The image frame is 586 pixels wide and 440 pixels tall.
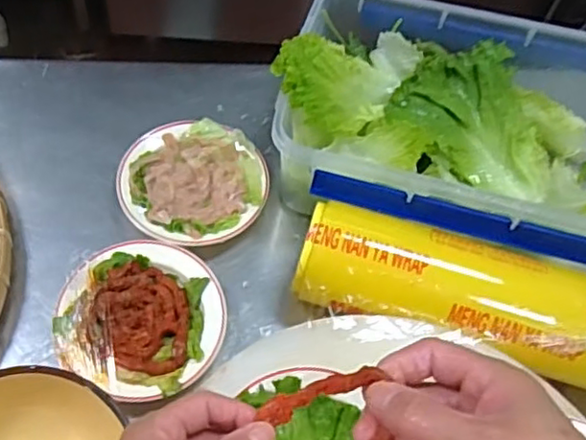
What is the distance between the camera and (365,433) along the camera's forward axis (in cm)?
32.1

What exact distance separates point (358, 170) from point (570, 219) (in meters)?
0.185

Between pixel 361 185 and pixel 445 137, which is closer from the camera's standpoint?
pixel 361 185

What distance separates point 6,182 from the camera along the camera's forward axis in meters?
0.655

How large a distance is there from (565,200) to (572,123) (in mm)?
85

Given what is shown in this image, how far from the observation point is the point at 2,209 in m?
0.605

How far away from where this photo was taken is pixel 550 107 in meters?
0.705

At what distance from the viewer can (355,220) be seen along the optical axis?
0.578 metres

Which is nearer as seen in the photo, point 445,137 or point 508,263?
point 508,263

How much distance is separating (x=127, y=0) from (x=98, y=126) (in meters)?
0.933

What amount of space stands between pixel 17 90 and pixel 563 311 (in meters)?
0.609

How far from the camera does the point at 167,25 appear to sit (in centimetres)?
166.5

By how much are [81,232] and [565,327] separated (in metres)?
0.454

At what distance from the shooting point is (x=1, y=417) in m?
0.490

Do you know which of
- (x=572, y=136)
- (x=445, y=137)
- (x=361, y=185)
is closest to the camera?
(x=361, y=185)

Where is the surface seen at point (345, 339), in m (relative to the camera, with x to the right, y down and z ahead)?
(0.042, 0.099, 0.541)

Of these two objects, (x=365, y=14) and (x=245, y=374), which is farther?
(x=365, y=14)

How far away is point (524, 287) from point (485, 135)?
0.165 m

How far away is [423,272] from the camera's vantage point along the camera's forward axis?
0.565 meters

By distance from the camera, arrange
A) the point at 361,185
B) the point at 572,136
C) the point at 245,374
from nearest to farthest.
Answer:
the point at 245,374 → the point at 361,185 → the point at 572,136

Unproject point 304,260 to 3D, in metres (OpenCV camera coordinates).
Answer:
(0.008, 0.035, 0.559)

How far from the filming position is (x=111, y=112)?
0.713 meters

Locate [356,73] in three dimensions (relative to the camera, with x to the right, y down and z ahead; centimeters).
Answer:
(6.1, -14.7, 65.6)
